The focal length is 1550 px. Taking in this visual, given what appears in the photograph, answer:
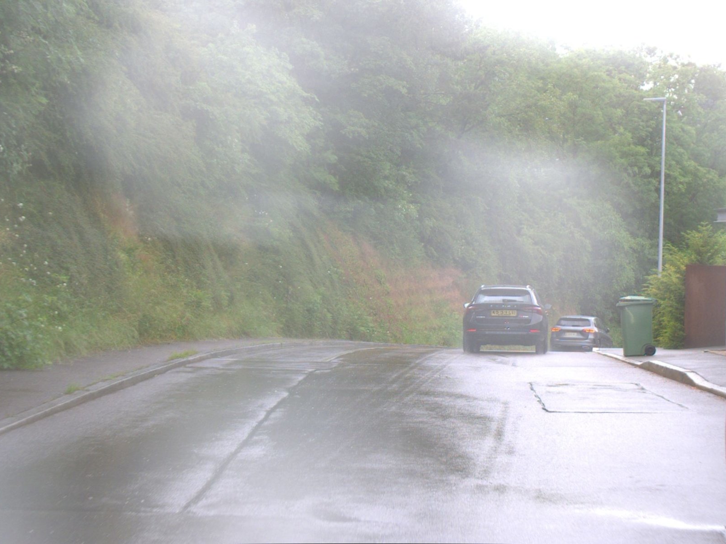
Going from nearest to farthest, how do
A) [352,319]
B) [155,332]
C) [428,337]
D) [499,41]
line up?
1. [155,332]
2. [352,319]
3. [428,337]
4. [499,41]

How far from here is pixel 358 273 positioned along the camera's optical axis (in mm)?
55000

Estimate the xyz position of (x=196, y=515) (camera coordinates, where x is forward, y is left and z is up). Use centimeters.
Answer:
(890, 95, -138)

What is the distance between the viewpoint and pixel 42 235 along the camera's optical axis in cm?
2383

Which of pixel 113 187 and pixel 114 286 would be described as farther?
pixel 113 187

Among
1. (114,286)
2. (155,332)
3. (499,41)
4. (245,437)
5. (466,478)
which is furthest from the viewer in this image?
(499,41)

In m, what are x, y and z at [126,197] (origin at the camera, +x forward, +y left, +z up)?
(30.94, 4.70, 1.47)

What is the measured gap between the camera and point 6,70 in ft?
68.2

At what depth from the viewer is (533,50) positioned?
7401 centimetres

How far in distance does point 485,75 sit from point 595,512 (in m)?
65.8

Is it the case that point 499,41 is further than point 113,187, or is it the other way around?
point 499,41

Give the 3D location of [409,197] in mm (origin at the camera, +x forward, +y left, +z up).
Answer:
(63271, -1867, 3014)

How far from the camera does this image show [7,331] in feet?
61.1

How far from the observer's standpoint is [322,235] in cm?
5227

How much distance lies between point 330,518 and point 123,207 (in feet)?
70.5

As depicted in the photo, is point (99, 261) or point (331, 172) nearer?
point (99, 261)

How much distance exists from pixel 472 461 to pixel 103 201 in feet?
58.3

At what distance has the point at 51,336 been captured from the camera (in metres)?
19.2

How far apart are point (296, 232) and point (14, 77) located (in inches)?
1000

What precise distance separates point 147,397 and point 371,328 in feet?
118

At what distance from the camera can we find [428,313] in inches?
2482

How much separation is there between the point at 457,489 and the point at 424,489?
222mm

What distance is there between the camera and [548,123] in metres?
73.2
